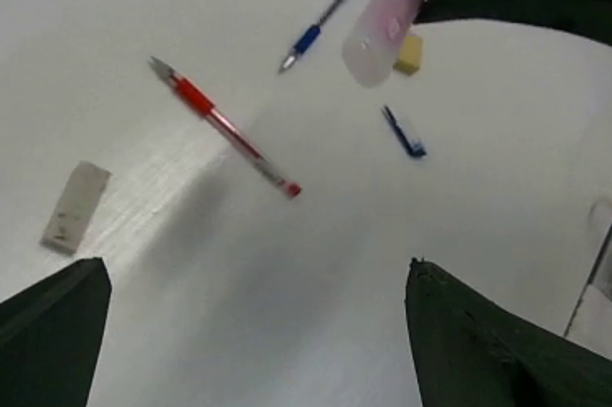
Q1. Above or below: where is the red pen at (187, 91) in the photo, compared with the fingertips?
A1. In the photo, the red pen at (187, 91) is above the fingertips.

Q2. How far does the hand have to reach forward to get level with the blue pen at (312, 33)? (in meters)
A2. Something like 0.339 meters.

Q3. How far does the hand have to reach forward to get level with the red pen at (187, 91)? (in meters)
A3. Something like 0.258 meters.

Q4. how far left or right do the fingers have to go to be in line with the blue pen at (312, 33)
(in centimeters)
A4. 3.5 centimeters to the right, approximately.

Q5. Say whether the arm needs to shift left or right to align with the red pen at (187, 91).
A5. Left.

